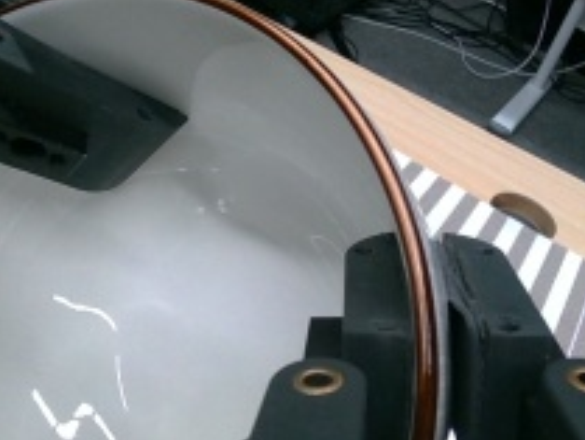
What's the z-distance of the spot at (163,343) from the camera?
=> The camera is 13.5 cm from the spot at (163,343).
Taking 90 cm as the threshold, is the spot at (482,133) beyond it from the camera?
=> No
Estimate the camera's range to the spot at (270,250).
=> Looks like 12.6 cm.
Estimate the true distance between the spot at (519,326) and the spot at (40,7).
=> Estimated: 9.7 cm.
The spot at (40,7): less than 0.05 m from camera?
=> No
